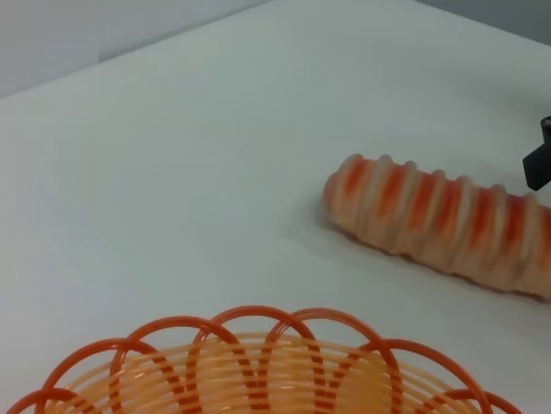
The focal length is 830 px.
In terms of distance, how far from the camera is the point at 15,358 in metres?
0.318

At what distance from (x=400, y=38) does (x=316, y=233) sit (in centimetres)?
34.0

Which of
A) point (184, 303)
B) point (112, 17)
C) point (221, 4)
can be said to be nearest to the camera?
point (184, 303)

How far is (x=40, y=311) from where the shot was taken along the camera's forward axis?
34.3 centimetres

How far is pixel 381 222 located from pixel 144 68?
0.233 metres

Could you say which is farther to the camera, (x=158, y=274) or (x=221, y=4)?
(x=221, y=4)

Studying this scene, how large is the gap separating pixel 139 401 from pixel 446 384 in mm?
131

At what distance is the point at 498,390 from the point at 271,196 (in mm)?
161

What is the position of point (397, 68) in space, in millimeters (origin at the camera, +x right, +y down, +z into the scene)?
(96, -109, 664)

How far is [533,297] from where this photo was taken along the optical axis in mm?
428

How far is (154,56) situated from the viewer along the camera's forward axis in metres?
0.592

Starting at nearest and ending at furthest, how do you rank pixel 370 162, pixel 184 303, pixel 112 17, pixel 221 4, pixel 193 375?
pixel 193 375, pixel 184 303, pixel 370 162, pixel 112 17, pixel 221 4

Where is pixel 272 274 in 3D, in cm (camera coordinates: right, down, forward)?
(-0.1, 3.3, 40.0)

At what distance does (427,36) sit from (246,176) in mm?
338

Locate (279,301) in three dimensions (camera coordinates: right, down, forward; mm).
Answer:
(2, 44, 383)

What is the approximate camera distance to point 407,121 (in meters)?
0.581

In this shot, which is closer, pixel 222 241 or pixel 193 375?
pixel 193 375

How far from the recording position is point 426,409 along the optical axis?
0.307 metres

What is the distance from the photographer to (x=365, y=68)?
0.651m

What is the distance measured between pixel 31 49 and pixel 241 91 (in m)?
0.146

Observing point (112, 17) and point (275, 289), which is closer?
point (275, 289)

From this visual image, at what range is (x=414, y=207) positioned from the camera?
1.366 ft

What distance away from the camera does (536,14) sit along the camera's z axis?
2.637ft
